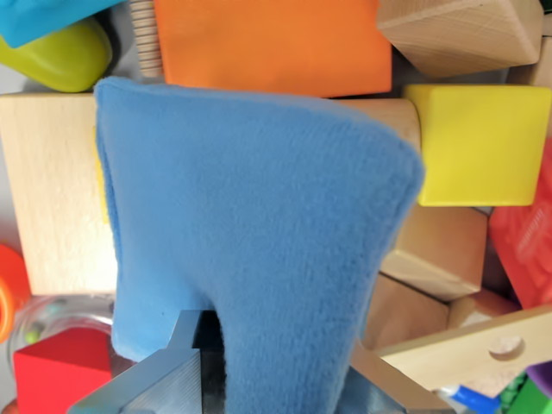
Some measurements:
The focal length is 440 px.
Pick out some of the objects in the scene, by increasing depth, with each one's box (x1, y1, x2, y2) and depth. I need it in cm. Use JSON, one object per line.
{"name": "wooden block", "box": [378, 0, 543, 78], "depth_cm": 15.6}
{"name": "yellow block", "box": [405, 85, 552, 206], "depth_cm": 16.2}
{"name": "green plastic toy", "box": [0, 18, 112, 92], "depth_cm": 16.6}
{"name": "wooden block", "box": [336, 99, 420, 153], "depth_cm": 16.9}
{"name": "orange block", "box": [155, 0, 392, 97], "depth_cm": 17.0}
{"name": "ridged wooden stick", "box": [129, 0, 163, 78], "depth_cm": 17.1}
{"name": "wooden block", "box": [377, 305, 552, 390], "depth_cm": 17.9}
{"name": "wooden block", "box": [0, 94, 117, 295], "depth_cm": 18.3}
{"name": "red block", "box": [490, 139, 552, 309], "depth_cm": 18.6}
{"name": "wooden block", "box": [380, 205, 487, 301], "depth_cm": 19.7}
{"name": "red block", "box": [14, 329, 112, 414], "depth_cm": 19.8}
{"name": "wooden block", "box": [448, 289, 520, 329], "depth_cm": 20.0}
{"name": "wooden block", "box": [362, 275, 448, 349], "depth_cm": 20.7}

